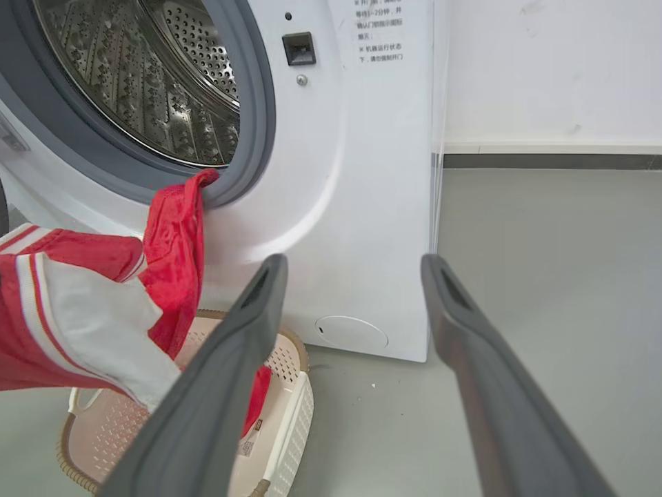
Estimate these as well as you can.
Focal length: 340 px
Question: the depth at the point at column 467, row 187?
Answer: Its depth is about 33.4 inches.

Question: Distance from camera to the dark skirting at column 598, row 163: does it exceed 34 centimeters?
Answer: yes

